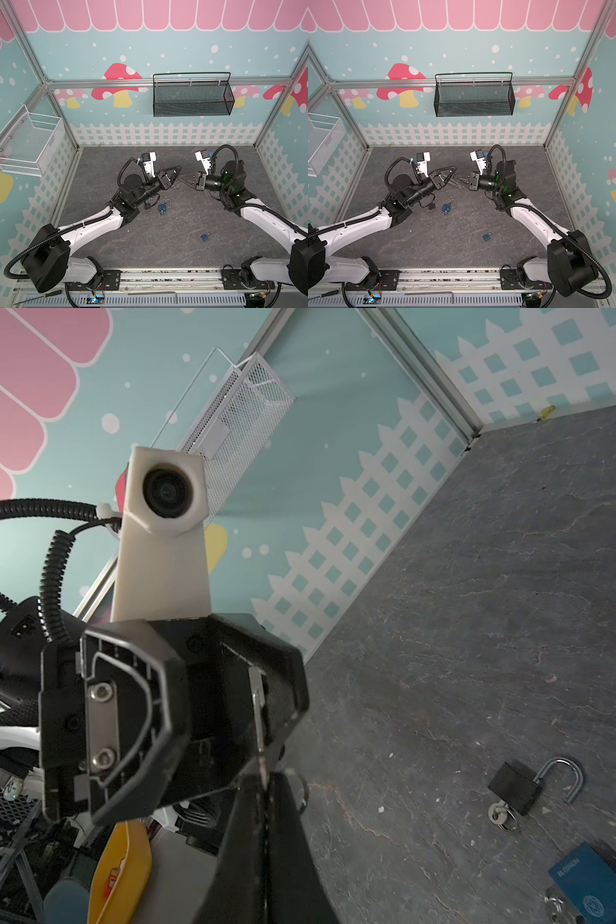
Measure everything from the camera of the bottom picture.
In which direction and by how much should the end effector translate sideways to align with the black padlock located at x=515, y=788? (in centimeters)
Right by 21.9 centimeters

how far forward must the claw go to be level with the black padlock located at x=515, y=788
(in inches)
5.4 inches

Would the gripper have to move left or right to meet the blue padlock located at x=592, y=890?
Right

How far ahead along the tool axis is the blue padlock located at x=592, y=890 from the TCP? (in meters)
0.061 meters

